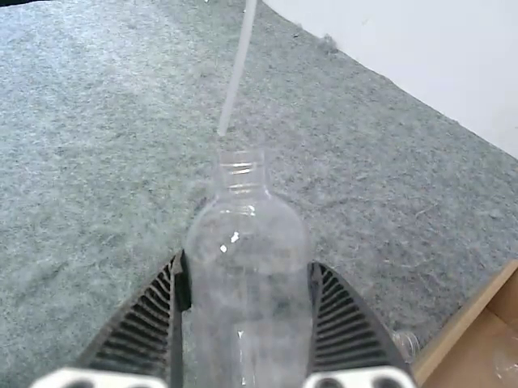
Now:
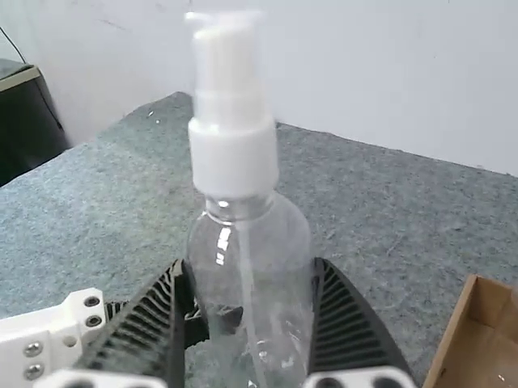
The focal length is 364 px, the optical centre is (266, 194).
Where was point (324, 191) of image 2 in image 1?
[365, 134]
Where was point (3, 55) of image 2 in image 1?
out of view
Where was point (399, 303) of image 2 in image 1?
[414, 266]
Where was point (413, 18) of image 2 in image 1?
out of view
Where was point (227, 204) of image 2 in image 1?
moved
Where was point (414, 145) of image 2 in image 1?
[473, 121]
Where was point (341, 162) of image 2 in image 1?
[391, 111]
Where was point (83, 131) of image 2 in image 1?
out of view
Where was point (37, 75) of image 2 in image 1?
out of view
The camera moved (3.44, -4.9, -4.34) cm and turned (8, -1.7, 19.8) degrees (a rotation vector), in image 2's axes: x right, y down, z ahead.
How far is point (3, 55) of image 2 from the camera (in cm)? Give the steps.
In image 1: out of view, so can't triangulate
Depth ≈ 120.8 cm
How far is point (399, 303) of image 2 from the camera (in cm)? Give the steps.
In image 1: (414, 266)
Lens distortion: small
Corrected for the turn = (414, 266) rotated by (-8, 1.7, -19.8) degrees = (456, 261)
Parallax in x = 456 − 399 = 57 px
Pixels from centre = 456 − 266 = 190 px
Depth = (focal length × move right − pixels from centre × move ahead) ÷ parallax = (364 × 3.44 − 190 × (-4.34)) ÷ 57 = (1252.16 − (-824.6)) ÷ 57 = 2076.76 ÷ 57 = 36.4 cm
